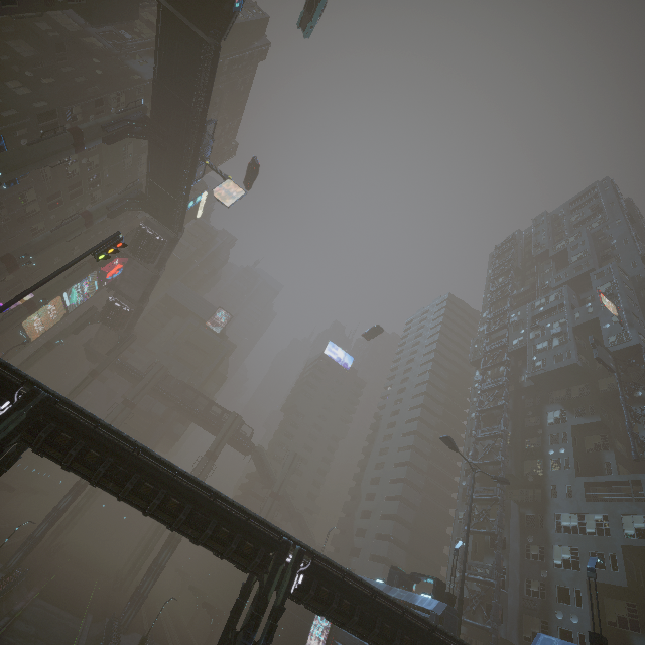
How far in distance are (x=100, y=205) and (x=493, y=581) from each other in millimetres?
58000

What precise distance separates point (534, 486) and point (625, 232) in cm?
4026

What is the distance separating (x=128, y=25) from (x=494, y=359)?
6860cm

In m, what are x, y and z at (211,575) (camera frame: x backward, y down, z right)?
(-60.84, 47.82, -21.01)

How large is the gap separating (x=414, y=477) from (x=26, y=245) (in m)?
61.7

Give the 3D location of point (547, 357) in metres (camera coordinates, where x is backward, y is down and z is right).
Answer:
(-41.84, 4.51, 29.23)

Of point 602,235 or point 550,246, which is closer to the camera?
point 602,235

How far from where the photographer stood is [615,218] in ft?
170

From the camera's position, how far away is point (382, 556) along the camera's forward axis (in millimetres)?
48406

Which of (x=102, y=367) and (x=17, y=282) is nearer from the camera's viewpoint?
(x=17, y=282)

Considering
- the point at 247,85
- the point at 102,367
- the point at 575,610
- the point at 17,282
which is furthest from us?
the point at 247,85

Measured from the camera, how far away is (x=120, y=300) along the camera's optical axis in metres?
52.0

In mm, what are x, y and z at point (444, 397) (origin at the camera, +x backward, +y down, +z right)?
(-67750, 15773, 25724)

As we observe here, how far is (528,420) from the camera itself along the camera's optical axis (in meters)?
42.1

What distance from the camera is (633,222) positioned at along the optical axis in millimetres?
51594

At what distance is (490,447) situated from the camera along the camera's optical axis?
4094 cm

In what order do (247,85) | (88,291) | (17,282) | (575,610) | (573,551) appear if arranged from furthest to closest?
(247,85)
(88,291)
(17,282)
(573,551)
(575,610)

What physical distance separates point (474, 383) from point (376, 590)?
45.8 m

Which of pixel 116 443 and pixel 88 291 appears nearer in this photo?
pixel 116 443

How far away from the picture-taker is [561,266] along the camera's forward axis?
57.4m

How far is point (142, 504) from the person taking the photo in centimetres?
1403

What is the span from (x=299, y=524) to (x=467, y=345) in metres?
54.8

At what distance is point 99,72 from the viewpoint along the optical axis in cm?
3562
